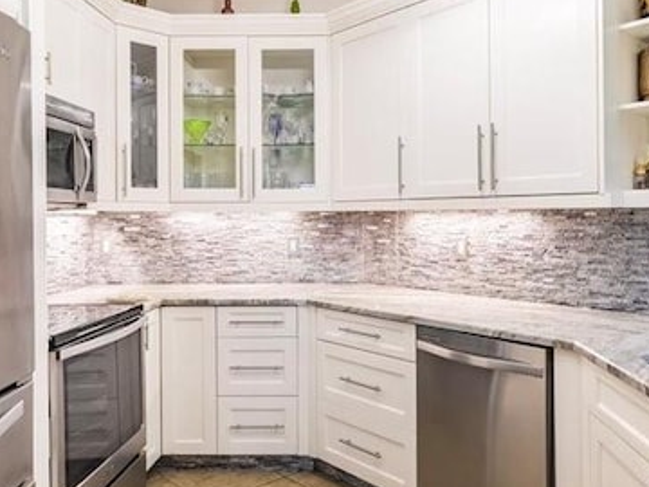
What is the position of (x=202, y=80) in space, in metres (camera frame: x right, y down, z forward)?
(-0.71, -0.97, 3.37)

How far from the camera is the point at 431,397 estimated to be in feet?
7.72

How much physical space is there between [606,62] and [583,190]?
0.49 metres

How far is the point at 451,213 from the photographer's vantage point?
3048mm

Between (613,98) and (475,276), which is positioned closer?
(613,98)

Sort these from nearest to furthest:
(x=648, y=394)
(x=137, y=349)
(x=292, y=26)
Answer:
(x=648, y=394) → (x=137, y=349) → (x=292, y=26)

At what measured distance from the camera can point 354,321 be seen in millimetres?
2729

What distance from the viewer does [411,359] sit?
2.46m

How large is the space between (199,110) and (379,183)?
47.0 inches

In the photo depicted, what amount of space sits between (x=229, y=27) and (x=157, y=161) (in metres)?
0.87

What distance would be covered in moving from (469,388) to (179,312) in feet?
5.18

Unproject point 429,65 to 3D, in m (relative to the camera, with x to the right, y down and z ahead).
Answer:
(0.52, -0.86, 2.67)

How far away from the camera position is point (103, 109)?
2.99 metres

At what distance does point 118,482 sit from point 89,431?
362 millimetres

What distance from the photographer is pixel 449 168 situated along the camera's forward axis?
2609 mm

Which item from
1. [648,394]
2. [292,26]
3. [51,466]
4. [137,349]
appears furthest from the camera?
[292,26]

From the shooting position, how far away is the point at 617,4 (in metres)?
2.07

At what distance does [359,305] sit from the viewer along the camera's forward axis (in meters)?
2.69

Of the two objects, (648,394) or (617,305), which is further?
(617,305)

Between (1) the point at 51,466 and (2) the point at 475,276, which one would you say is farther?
(2) the point at 475,276

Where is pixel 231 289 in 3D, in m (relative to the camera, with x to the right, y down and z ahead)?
(-0.52, 0.26, 3.33)

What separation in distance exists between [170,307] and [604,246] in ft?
7.06

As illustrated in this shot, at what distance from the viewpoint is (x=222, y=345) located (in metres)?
3.02
